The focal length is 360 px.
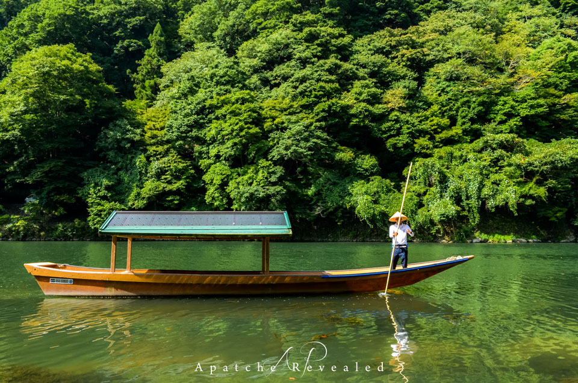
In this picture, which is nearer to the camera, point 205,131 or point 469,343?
point 469,343

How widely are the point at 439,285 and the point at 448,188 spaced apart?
802 inches

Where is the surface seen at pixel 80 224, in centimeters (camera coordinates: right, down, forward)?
(-1847, 291, 3216)

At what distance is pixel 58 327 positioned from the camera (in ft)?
26.5

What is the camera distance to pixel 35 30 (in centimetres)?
5003

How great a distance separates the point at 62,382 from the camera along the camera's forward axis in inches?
214

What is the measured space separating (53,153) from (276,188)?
22.8 meters

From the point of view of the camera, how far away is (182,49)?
5828 cm

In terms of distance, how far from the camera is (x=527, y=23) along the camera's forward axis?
4700 centimetres

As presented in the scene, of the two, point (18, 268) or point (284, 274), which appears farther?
point (18, 268)

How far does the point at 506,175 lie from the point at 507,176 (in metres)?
0.12

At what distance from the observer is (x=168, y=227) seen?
10.4 metres

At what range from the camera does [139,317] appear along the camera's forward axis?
8844mm

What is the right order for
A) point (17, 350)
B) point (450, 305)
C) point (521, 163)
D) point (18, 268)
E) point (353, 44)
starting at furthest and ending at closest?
point (353, 44)
point (521, 163)
point (18, 268)
point (450, 305)
point (17, 350)

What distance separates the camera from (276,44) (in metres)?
43.1

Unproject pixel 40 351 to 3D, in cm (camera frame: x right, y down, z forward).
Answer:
(-459, 296, 670)

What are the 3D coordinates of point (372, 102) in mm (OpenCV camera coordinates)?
(8678, -9305, 37688)

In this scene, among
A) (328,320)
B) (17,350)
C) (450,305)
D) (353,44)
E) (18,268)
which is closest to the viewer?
(17,350)

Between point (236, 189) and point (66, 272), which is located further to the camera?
point (236, 189)

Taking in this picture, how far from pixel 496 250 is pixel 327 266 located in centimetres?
1396

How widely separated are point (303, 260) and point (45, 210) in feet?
87.8

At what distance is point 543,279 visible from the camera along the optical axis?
14047 millimetres

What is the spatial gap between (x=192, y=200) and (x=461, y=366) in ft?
104
